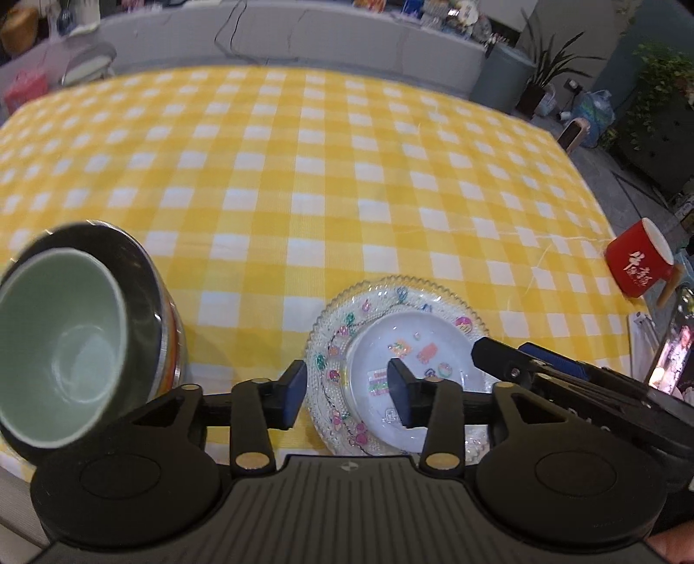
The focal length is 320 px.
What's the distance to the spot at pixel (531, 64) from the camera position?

107.8 cm

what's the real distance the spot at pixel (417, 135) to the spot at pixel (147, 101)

38.0 cm

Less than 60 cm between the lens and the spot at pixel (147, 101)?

Yes

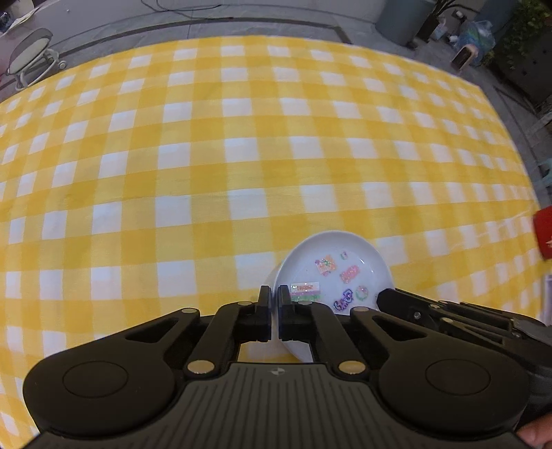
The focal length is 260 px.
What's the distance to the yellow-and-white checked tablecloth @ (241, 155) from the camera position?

21.8 cm

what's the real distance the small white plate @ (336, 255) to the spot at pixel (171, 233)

12.6 cm

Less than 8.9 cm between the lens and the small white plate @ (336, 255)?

No

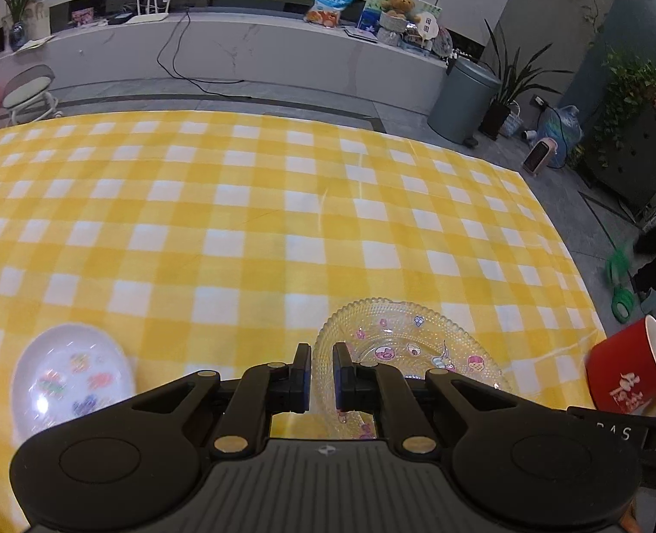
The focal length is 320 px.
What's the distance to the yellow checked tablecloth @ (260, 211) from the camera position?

26.3 cm

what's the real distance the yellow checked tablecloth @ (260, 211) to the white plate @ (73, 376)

19.3 cm

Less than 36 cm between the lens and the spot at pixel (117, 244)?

Yes

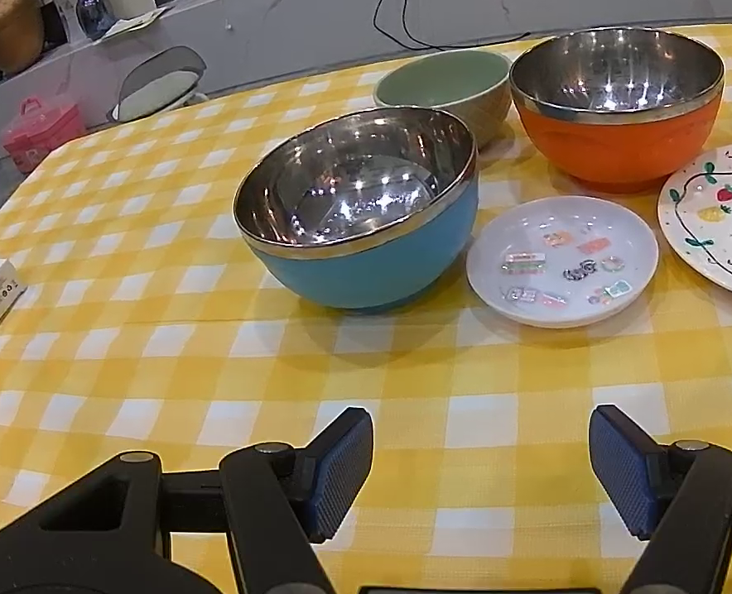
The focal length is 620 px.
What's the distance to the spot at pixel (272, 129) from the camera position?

53.0 cm

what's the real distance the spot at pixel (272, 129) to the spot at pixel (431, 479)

38.0 cm

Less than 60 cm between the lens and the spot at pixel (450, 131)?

Yes

